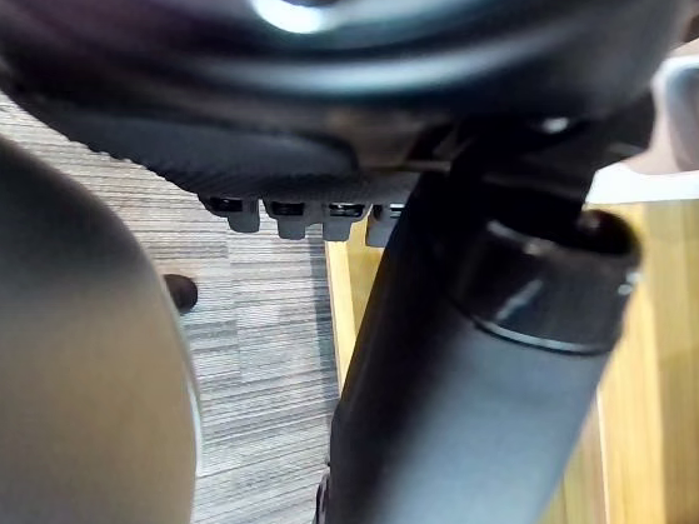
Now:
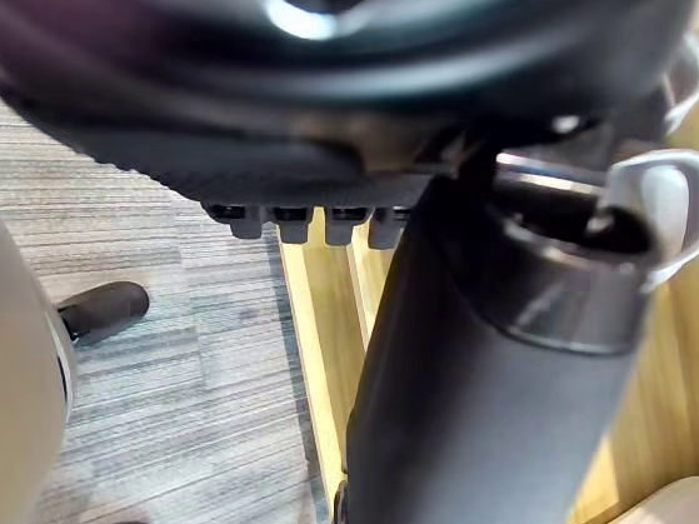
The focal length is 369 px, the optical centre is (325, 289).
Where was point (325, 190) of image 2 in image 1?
on the gripper
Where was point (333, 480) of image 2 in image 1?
hidden
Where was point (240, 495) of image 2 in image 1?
[265, 488]
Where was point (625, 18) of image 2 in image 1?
on the gripper
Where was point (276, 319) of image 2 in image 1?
[313, 319]
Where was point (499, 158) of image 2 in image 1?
moved
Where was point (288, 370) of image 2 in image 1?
[320, 370]
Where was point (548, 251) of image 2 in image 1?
moved
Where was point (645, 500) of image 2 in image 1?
out of view
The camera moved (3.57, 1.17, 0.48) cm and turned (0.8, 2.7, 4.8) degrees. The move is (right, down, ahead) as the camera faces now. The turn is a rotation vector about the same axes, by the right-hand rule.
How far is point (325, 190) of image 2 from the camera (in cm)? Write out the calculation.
In image 1: it moves with the camera, so can't triangulate
Depth by eye ≈ 5.9 cm
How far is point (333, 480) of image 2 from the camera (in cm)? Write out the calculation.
In image 1: hidden, so can't triangulate
Depth by eye ≈ 52.6 cm
